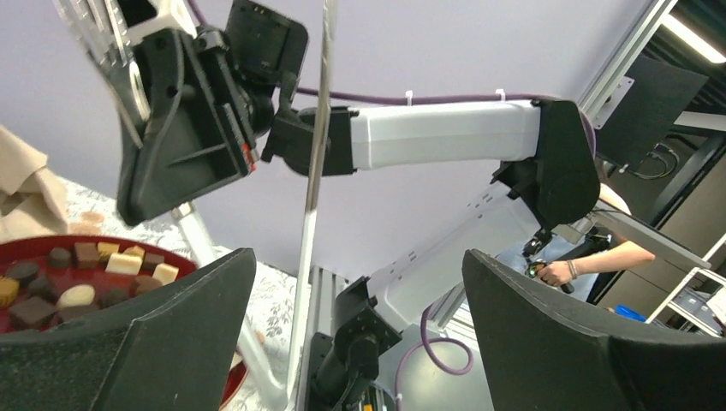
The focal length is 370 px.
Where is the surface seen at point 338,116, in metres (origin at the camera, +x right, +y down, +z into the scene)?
(-0.024, -0.083, 0.329)

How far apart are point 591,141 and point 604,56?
44.6 cm

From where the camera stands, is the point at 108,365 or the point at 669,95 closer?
the point at 108,365

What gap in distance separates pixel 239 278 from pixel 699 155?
19.327 feet

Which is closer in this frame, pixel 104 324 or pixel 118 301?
pixel 104 324

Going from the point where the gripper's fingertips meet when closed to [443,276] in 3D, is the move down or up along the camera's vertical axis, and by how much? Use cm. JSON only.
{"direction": "down", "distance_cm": 5.4}

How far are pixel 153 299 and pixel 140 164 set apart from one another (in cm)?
12.8

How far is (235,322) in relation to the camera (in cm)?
12.9

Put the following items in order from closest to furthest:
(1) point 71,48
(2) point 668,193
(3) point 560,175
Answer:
(3) point 560,175, (1) point 71,48, (2) point 668,193

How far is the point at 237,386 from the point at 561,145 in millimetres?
409

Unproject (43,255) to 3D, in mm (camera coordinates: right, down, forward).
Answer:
(-381, 54, 431)

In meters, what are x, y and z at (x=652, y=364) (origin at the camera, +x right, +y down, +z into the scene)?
(0.042, 0.022, 0.053)

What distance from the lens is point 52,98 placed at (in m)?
0.629

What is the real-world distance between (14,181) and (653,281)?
514.2 cm

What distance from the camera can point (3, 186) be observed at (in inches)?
17.64

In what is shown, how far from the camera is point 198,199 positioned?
2.302ft

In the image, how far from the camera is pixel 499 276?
112 mm

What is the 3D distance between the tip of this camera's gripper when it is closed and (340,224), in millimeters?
590

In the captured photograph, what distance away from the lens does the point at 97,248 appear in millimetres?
465

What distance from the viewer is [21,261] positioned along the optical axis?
408 millimetres

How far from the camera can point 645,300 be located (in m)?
3.981

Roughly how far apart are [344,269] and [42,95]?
62.2 centimetres

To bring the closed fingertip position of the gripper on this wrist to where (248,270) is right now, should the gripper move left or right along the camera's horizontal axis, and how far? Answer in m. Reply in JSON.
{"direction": "left", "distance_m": 0.043}

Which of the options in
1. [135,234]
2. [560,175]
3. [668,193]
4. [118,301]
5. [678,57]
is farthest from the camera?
[668,193]

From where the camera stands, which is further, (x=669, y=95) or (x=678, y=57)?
(x=678, y=57)

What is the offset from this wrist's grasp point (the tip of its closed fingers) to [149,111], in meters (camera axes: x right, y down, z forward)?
(-0.125, -0.077, 0.066)

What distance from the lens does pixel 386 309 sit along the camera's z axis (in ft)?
1.325
